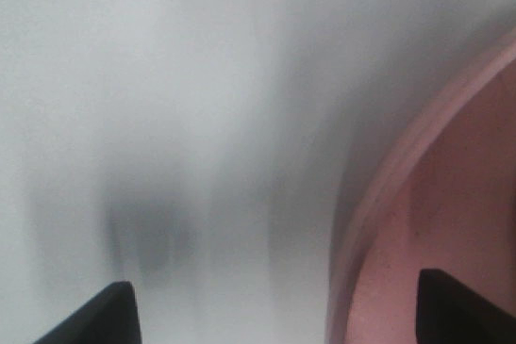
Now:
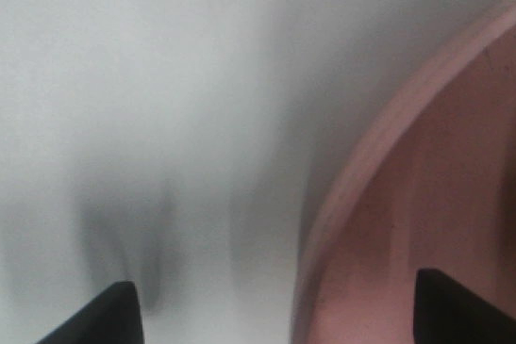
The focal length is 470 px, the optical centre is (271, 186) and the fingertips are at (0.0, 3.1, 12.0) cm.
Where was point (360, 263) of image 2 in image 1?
[389, 266]
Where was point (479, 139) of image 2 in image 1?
[495, 153]
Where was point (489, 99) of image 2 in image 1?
[503, 118]
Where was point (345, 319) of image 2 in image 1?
[376, 318]
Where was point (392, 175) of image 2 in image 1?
[418, 184]
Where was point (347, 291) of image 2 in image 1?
[376, 293]
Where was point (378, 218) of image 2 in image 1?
[405, 223]
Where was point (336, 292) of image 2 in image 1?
[368, 292]
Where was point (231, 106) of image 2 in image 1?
[269, 119]
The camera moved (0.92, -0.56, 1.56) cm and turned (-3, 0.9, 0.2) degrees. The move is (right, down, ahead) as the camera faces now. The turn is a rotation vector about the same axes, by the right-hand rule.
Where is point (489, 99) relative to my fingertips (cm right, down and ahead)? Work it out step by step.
In image 1: (503, 118)
Lens distortion: small, but the shift is too small to rely on once the turn is undone
Depth by eye ≈ 12.7 cm
Right of the camera = (x − centre x) × depth ÷ focal length = (489 − 271) × 12.7 ÷ 470 = 5.9 cm
Down from the camera = (y − centre y) × depth ÷ focal length = (99 − 186) × 12.7 ÷ 470 = -2.4 cm
Offset = (right, down, depth) − fingertips = (5.9, -2.4, 12.7) − (0.0, 3.1, 12.0) = (5.9, -5.5, 0.7) cm
Would the fingertips close on that exact spot? no
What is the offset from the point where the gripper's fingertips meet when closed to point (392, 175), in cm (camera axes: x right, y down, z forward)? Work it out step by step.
In image 1: (418, 184)
Lens distortion: small
Without the rotation = (418, 184) rotated by (3, -0.9, -0.2) degrees = (410, 159)
Shift in x = 410 − 392 = 18 px
Pixels from centre = 410 − 271 = 139 px
Depth = (focal length × move right − pixels from centre × move ahead) ÷ shift = (470 × 0.92 − 139 × 1.56) ÷ 18 = (432.4 − 216.84) ÷ 18 = 215.56 ÷ 18 = 12.0 cm
Right of the camera = (x − centre x) × depth ÷ focal length = (392 − 271) × 12.0 ÷ 470 = 3.1 cm
Down from the camera = (y − centre y) × depth ÷ focal length = (175 − 186) × 12.0 ÷ 470 = -0.3 cm
Offset = (right, down, depth) − fingertips = (3.1, -0.3, 12.0) − (0.0, 3.1, 12.0) = (3.1, -3.4, 0.0) cm
Would the fingertips close on that exact spot? no
